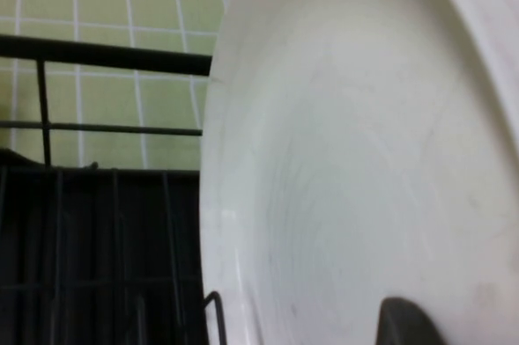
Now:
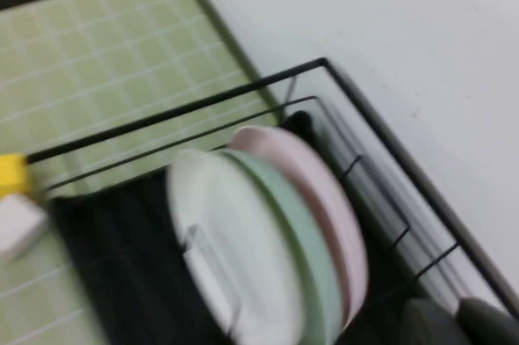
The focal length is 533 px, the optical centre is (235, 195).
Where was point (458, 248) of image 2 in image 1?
out of view
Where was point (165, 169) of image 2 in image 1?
[195, 170]
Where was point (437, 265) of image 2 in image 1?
out of view
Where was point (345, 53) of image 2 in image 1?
out of view
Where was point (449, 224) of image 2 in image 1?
out of view
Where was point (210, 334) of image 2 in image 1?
out of view
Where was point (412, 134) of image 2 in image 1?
out of view
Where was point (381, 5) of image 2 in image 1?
out of view
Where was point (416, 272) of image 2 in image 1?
out of view
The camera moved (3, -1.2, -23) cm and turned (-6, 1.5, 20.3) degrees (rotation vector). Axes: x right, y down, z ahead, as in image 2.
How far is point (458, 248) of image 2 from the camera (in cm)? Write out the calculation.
Same point in image 1: out of view, so can't triangulate
Estimated depth: about 48.1 cm
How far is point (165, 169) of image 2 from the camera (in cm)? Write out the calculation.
Same point in image 1: (195, 170)
Lens distortion: small
Without the rotation = (195, 170) rotated by (6, -1.5, -20.3) degrees = (165, 133)
Disparity in y = 133 - 169 = -36 px
Pixels from centre = 133 - 195 = -62 px
Depth = (focal length * move down - pixels from centre * move ahead) / disparity = (533 * (-1.2) - (-62) * (-23)) / (-36) = (-639.6 - 1426) / (-36) = -2065.6 / (-36) = 57.4 cm
